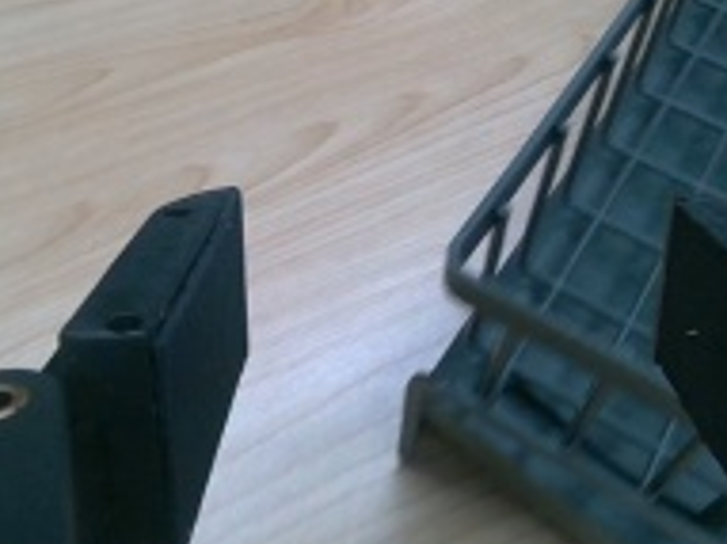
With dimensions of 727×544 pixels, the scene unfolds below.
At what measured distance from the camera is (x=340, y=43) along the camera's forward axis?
0.332 meters

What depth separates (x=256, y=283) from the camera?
269 millimetres

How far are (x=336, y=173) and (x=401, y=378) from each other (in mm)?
82

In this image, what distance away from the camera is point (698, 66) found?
309 mm

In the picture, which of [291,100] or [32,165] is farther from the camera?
[291,100]

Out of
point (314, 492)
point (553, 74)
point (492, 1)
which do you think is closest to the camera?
point (314, 492)

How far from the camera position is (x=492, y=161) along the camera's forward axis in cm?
30.0

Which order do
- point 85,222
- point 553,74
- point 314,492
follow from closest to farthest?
point 314,492, point 85,222, point 553,74

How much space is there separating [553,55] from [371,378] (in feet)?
0.534

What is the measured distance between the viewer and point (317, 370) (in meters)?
0.253

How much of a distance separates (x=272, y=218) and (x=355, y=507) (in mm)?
101

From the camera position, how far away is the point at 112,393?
7.0 centimetres

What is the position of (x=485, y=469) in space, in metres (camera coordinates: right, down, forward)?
(0.034, 0.055, 0.238)

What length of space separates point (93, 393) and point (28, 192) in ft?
0.779

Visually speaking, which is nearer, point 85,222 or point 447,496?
point 447,496

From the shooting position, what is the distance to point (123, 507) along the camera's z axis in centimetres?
7.3

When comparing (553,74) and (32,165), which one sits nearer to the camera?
(32,165)

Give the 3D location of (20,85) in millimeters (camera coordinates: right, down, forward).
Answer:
(-131, -72, 313)

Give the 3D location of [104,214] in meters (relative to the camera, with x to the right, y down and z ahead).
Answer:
(-0.088, -0.020, 0.282)

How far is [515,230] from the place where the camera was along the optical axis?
28.7 centimetres

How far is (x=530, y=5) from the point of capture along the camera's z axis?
0.348 m

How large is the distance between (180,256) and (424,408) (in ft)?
0.443
